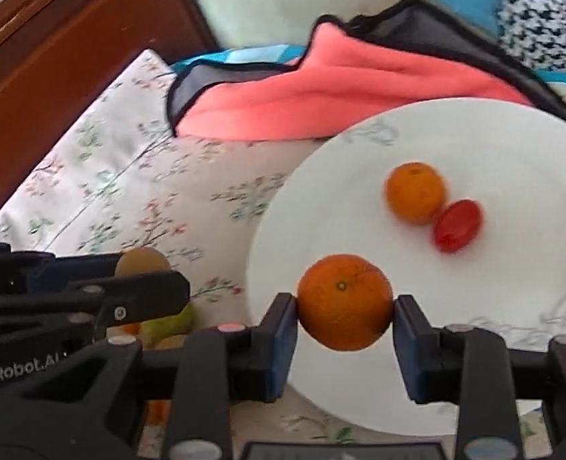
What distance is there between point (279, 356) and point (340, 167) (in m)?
0.210

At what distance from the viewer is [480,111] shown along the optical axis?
28.1 centimetres

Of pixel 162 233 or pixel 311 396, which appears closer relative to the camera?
pixel 311 396

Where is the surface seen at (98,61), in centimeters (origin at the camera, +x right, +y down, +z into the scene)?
(-17.9, -15.6, 43.8)

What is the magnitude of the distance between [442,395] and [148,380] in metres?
0.057

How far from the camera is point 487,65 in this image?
0.285m

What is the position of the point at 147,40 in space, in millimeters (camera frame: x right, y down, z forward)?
(-141, -187, 471)

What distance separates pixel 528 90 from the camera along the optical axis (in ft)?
0.888

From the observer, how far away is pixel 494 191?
255mm

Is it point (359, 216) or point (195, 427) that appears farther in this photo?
point (359, 216)

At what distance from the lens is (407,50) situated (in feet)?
1.013

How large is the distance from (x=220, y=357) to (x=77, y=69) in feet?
1.370

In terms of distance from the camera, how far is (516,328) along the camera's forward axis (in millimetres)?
204

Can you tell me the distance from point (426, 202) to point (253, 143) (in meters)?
0.169

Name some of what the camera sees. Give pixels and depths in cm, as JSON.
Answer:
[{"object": "orange", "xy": [345, 301], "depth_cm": 13.7}, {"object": "red cherry tomato", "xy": [456, 224], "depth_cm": 23.4}, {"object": "wooden armrest", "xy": [32, 58], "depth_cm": 38.6}]

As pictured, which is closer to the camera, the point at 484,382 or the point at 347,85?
the point at 484,382

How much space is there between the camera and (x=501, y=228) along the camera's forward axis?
0.790ft

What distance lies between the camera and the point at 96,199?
16.18 inches
